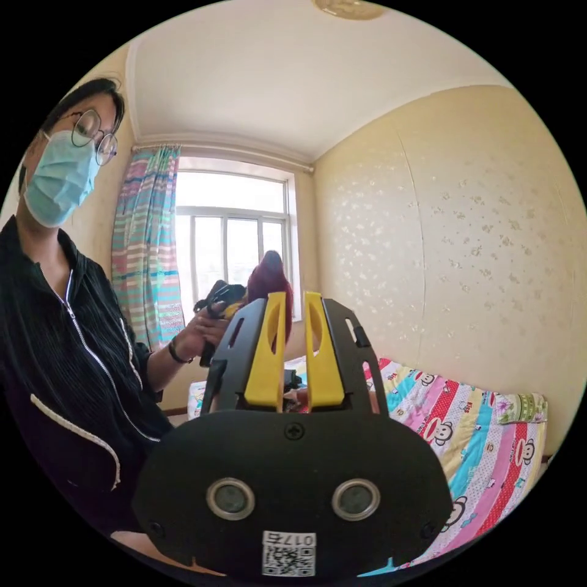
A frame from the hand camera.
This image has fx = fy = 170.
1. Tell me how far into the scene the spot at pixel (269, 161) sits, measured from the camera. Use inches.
66.5 in.
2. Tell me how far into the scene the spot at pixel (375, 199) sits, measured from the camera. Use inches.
52.0 in.
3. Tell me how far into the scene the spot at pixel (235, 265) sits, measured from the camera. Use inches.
74.1 in.
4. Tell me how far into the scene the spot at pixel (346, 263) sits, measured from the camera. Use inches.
69.5 in.
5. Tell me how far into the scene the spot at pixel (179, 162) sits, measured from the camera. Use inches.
52.0 in.
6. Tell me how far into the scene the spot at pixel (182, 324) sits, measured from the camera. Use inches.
56.6 in.
